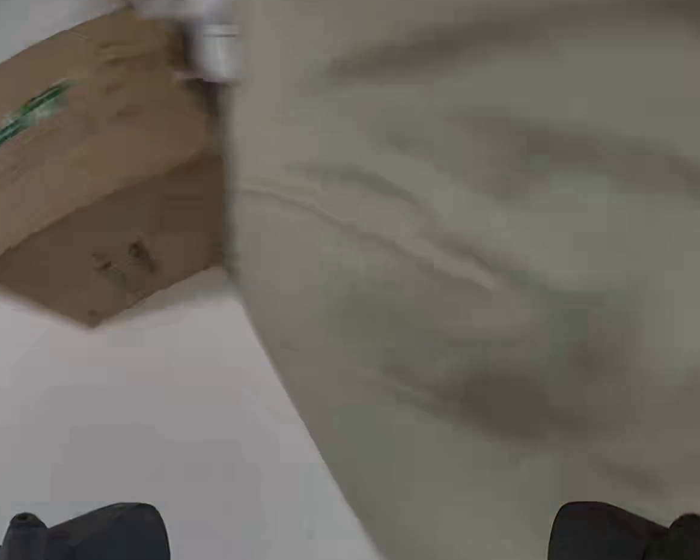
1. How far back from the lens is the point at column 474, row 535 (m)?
0.270 meters
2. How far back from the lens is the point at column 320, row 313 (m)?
0.409 meters
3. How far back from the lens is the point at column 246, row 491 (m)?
0.874 meters
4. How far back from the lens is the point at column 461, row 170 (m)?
0.161 meters
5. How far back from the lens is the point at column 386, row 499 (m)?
0.491 meters
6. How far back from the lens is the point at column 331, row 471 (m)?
0.818 meters
